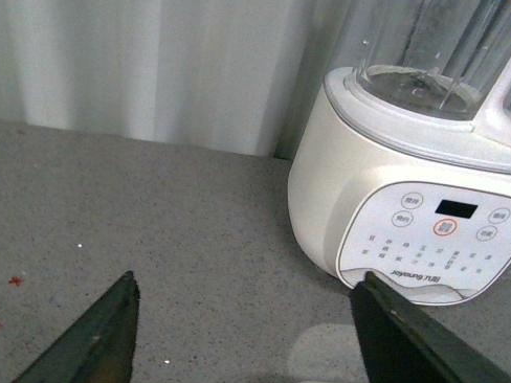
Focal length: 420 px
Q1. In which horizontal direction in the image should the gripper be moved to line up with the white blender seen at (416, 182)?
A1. Right.

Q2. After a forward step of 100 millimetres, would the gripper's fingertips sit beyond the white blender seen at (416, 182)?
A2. No.

